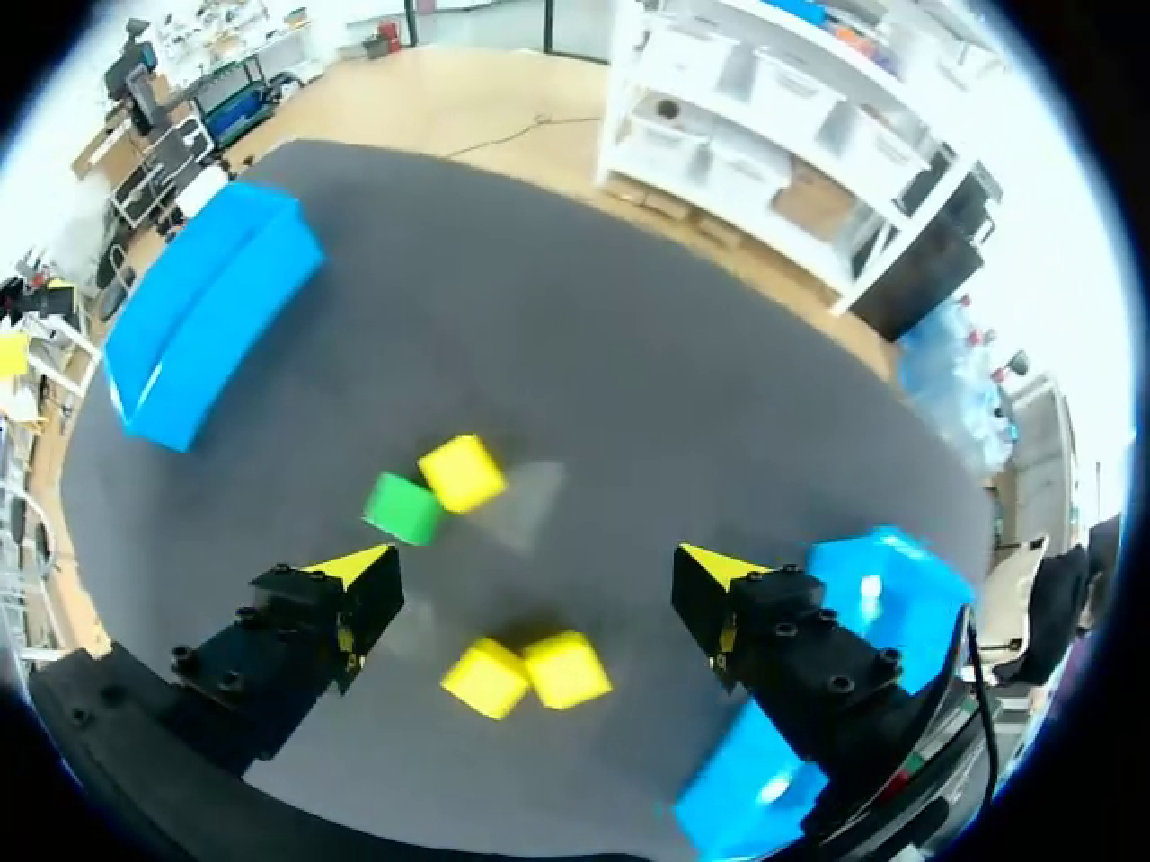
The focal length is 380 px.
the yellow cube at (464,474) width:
3 centimeters
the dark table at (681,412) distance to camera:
23 centimeters
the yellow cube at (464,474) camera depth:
19 centimeters
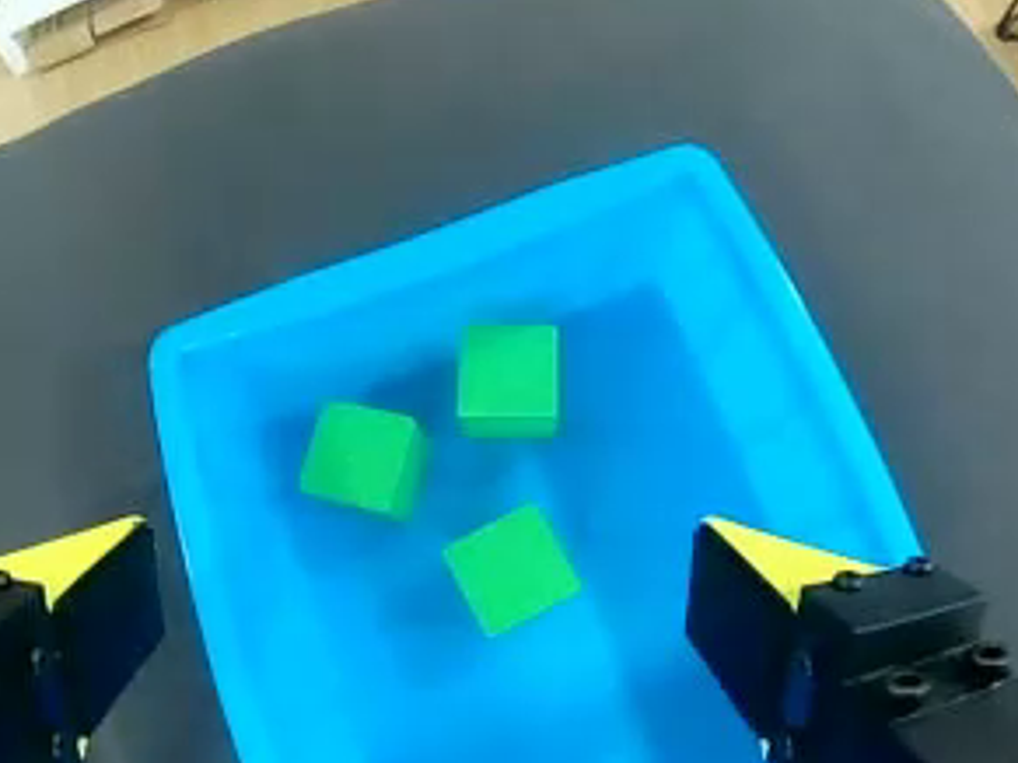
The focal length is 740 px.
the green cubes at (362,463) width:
3 centimeters
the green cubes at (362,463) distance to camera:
21 centimeters
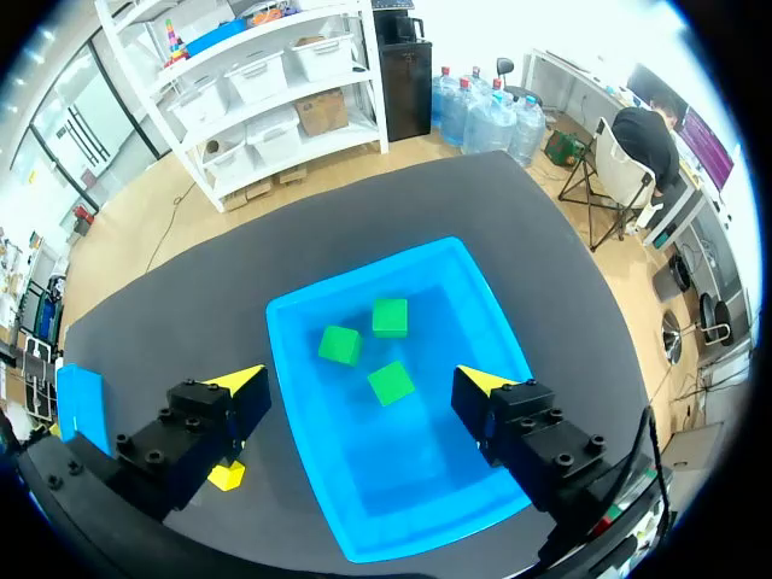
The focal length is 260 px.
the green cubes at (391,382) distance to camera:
19 centimeters
